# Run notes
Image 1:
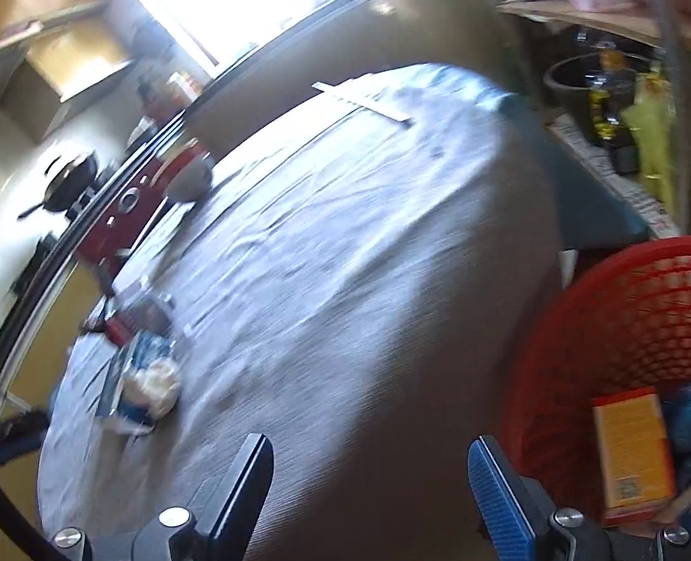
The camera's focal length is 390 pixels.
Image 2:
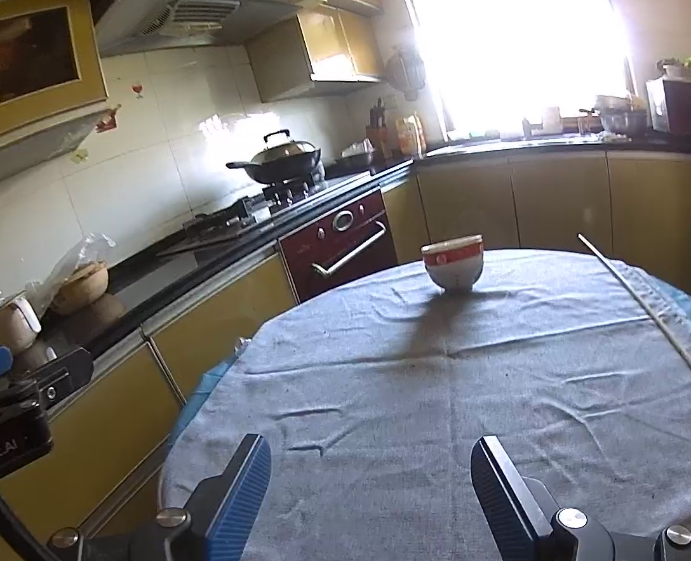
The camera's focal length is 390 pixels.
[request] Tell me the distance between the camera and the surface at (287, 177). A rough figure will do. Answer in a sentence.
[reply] The surface at (287, 177) is at a depth of 142cm.
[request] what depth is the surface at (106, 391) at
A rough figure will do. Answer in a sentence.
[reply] The surface at (106, 391) sits 59cm from the camera.
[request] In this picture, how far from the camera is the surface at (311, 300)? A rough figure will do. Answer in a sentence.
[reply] The surface at (311, 300) lies at roughly 88cm from the camera.
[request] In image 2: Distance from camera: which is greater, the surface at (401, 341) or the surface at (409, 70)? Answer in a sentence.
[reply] Depth comparison of the surface at (401, 341) and the surface at (409, 70): the farther is the surface at (409, 70).
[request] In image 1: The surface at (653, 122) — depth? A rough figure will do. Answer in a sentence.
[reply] The scene depth at the surface at (653, 122) is 45cm.
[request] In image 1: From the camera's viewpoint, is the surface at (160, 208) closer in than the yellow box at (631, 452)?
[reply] no
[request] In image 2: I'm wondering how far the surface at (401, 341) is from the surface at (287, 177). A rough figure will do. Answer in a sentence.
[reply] The direct distance between the surface at (287, 177) and the surface at (401, 341) works out to 99cm.
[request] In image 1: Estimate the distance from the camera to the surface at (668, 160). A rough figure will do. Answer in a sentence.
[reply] The surface at (668, 160) sits 45cm from the camera.
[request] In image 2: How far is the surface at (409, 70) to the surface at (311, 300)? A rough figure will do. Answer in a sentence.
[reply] A straight line from the surface at (409, 70) to the surface at (311, 300) would be 178cm long.
